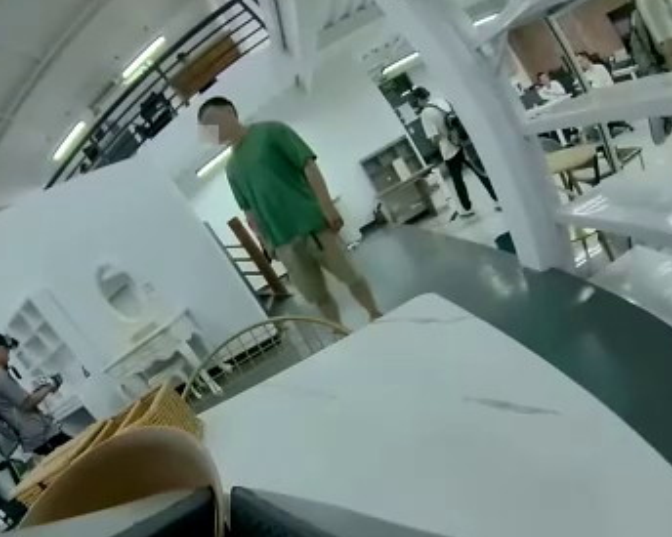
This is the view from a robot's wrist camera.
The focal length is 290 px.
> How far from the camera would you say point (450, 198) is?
475.9 cm
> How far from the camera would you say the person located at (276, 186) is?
154.7 cm
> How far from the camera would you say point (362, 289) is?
178.9 cm
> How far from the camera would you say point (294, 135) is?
156.1 cm
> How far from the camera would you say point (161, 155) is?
371.9 cm
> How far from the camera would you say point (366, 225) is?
507.5 cm
